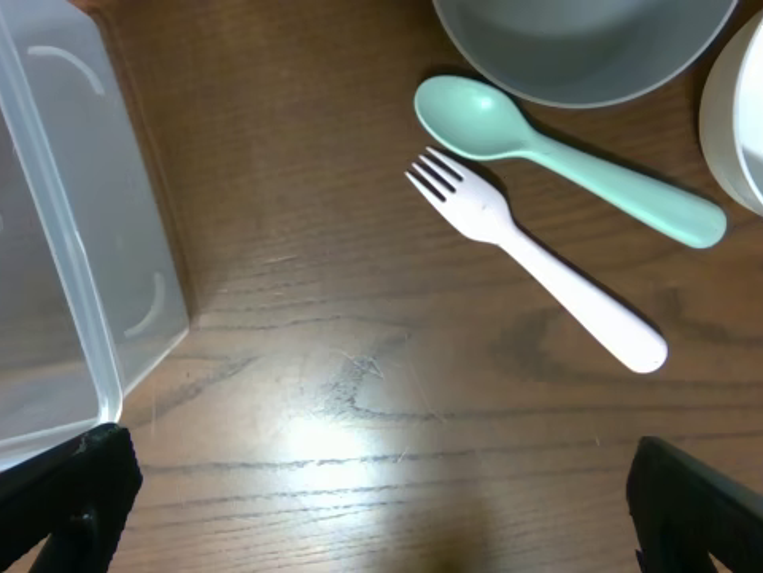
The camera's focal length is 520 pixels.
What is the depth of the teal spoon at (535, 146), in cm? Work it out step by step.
Actual size ≈ 15.9 cm
Edge pixels: (415, 95), (723, 227)
Apparent size = √((723 − 415)² + (227 − 95)²) = 335 px
Depth = focal length × actual size / apparent size = 520 × 15.9 / 335 = 24.7 cm
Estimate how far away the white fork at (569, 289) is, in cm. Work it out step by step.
Actual size ≈ 15.7 cm
Edge pixels: (421, 162), (659, 366)
Apparent size = √((659 − 421)² + (366 − 162)²) = 313 px
Depth = focal length × actual size / apparent size = 520 × 15.7 / 313 = 26.1 cm
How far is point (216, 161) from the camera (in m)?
0.252
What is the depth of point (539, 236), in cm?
25.3
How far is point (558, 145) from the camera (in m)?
0.238
